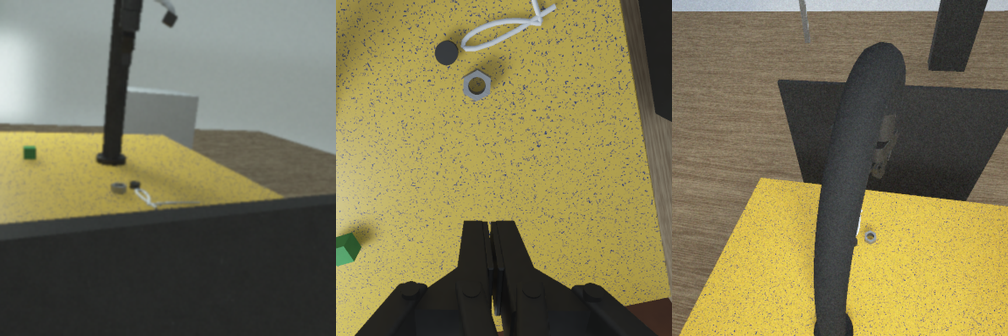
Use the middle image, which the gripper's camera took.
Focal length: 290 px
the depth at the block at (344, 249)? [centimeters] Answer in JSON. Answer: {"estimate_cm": 42.0}
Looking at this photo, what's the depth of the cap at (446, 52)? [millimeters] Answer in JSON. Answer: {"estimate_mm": 326}
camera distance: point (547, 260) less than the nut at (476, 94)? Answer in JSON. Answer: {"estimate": false}
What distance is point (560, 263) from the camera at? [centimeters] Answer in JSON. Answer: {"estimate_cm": 50.3}
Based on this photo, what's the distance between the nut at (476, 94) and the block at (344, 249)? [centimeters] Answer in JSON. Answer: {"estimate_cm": 31.1}
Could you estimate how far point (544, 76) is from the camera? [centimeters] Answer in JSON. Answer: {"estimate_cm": 36.3}
